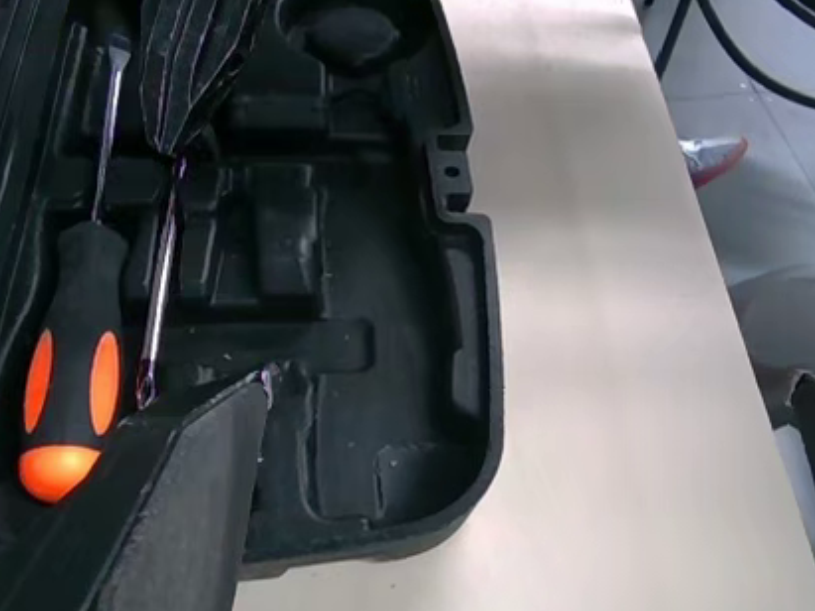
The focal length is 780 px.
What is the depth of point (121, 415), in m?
0.201
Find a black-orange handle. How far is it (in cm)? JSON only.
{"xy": [76, 367], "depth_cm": 19.5}
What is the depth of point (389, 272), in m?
0.240
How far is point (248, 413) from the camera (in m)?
0.095
